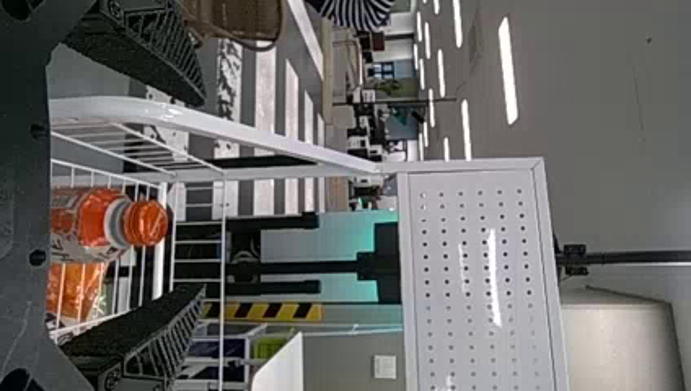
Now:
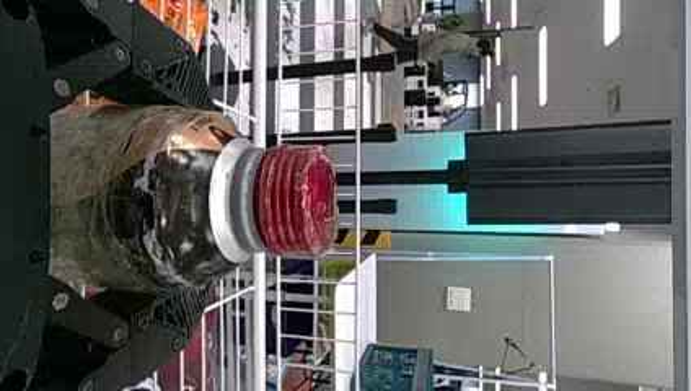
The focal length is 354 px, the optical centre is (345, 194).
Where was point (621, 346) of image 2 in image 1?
out of view
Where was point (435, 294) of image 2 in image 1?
[364, 363]
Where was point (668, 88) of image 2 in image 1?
[554, 166]
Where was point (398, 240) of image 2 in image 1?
[328, 312]
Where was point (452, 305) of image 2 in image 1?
[379, 373]
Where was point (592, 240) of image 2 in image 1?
hidden
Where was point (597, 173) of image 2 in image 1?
hidden
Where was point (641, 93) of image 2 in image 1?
hidden
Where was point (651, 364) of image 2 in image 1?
out of view
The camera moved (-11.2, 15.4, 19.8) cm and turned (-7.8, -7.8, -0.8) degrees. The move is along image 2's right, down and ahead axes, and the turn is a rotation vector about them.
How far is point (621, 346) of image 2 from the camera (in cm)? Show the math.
Match in image 1: out of view, so can't triangulate
Depth ≈ 167.8 cm
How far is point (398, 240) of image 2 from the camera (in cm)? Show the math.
Match in image 1: (328, 312)
Lens distortion: small
With the camera's turn undone = (328, 312) rotated by (7.8, 7.8, 0.8) degrees = (375, 261)
Disparity in x = 375 - 398 = -23 px
Pixels from centre = 375 - 345 = 30 px
Depth = (focal length * move right - pixels from centre * move ahead) / disparity = (354 * (-11.2) - 30 * 19.8) / (-23) = (-3964.8 - 594) / (-23) = -4558.8 / (-23) = 198.2 cm
